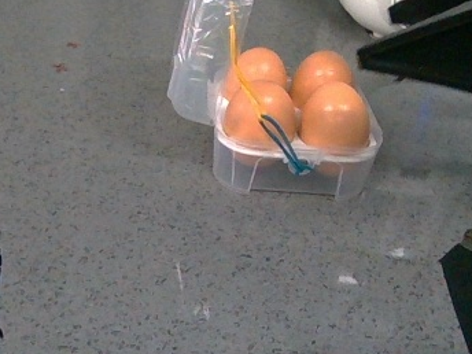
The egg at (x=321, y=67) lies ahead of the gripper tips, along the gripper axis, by 0.247 m.
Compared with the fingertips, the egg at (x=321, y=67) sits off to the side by 0.087 m right.
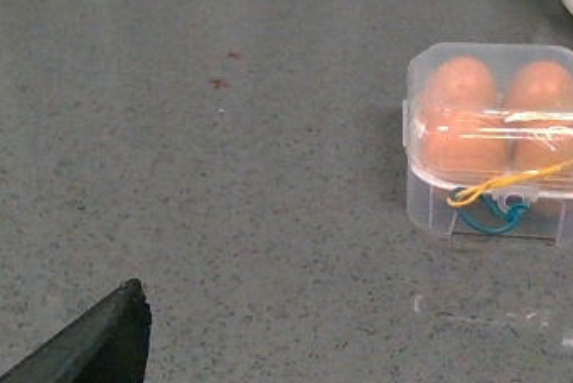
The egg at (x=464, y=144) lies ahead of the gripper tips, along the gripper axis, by 0.197 m.
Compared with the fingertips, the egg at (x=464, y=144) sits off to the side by 0.040 m right.
